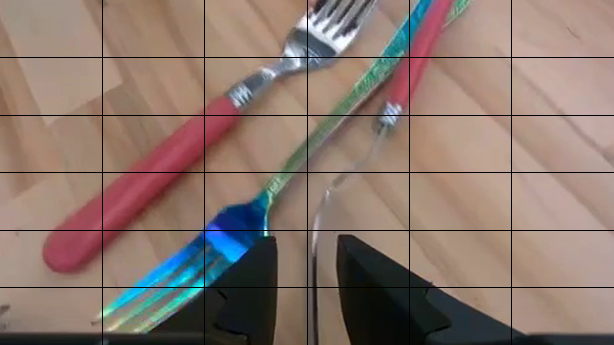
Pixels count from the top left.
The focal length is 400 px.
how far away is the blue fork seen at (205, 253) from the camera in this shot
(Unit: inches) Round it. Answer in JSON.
{"answer_in": 6}
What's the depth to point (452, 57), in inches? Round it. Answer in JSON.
{"answer_in": 7}
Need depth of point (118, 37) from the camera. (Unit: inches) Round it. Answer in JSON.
{"answer_in": 8}
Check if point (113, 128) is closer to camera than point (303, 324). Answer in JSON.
{"answer": false}
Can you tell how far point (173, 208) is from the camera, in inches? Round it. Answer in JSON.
{"answer_in": 6}
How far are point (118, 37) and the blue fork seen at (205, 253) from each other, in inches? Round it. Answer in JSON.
{"answer_in": 5}
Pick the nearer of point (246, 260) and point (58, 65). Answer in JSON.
{"answer": "point (246, 260)"}
